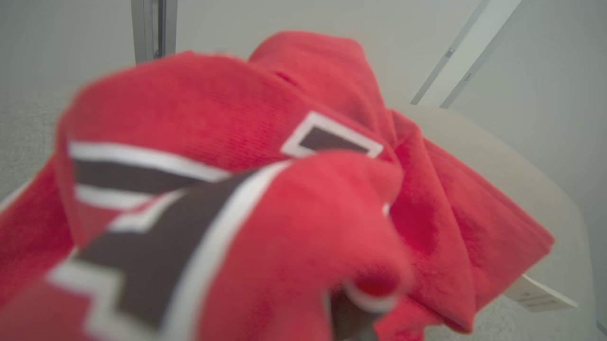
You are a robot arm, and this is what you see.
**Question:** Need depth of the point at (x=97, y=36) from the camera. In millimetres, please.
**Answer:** approximately 367 mm

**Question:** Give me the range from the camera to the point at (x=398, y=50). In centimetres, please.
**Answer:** approximately 67.0 cm

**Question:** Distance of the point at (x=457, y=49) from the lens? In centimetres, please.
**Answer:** approximately 71.1 cm

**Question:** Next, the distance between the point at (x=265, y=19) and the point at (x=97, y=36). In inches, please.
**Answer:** approximately 12.1 in

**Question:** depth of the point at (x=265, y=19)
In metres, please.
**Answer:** approximately 0.496 m

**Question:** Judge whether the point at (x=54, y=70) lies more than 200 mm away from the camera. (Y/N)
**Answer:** Y

